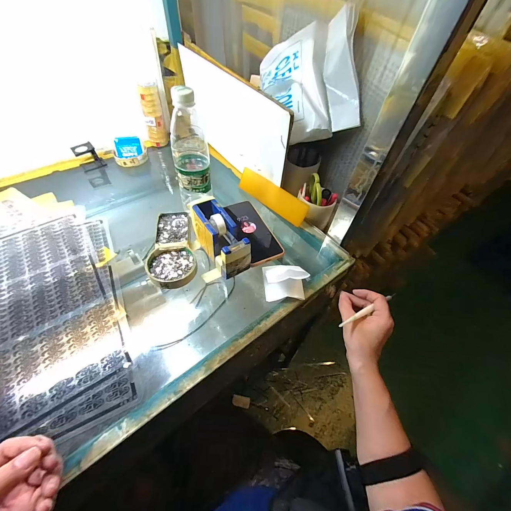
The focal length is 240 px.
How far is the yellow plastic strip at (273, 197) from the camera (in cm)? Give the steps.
Opposite edges: (241, 176), (305, 218)
True size: about 16.8 cm
Apparent size = sqrt((305 - 241)^2 + (218 - 176)^2) = 77 px
Distance = focal length * true size / apparent size = 240 * 16.8 / 77 = 52.4 cm
